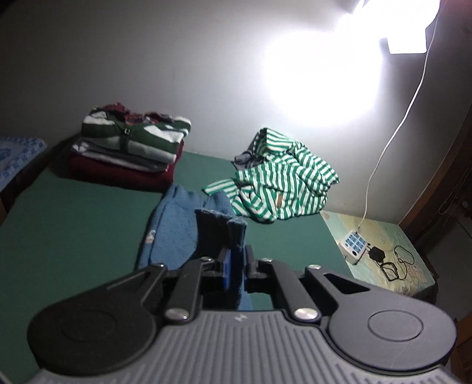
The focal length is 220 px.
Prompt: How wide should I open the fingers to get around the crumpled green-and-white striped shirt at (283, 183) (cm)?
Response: 30.0 centimetres.

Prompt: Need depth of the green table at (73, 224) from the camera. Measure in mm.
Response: 310 millimetres.

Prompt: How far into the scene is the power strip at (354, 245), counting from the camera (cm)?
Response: 73.0 centimetres.

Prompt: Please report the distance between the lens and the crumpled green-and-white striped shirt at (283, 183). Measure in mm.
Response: 582 millimetres.

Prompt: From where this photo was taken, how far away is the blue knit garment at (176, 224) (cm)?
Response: 38.8 centimetres.

